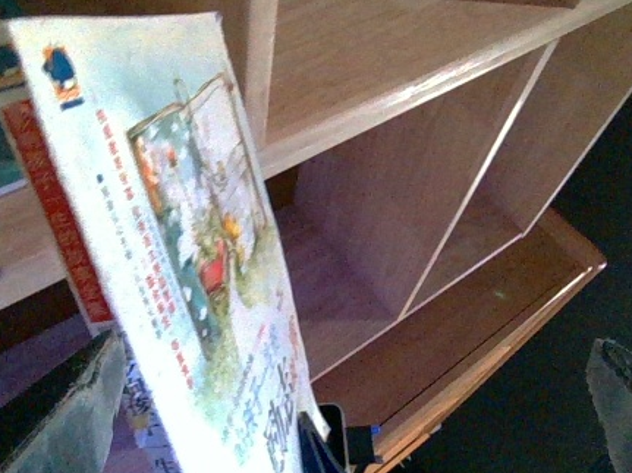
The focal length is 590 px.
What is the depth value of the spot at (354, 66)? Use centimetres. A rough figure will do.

Somewhere near 40 centimetres.

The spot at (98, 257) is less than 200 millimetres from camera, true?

yes

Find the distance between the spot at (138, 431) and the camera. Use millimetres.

126 millimetres from the camera.

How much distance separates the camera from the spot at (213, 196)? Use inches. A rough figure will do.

Maybe 7 inches.

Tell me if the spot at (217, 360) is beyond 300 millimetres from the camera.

no

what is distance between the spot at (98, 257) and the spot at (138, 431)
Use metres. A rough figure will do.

I get 0.04 metres.

